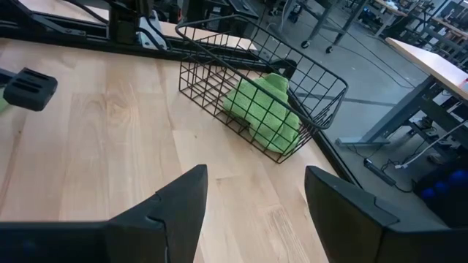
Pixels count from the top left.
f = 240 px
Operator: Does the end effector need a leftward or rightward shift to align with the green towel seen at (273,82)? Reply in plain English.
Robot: The green towel seen at (273,82) lies to the gripper's right.
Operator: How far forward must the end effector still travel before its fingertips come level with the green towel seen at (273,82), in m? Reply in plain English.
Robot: The forward distance from the fingertips along the approach axis to the green towel seen at (273,82) is 0.333 m.
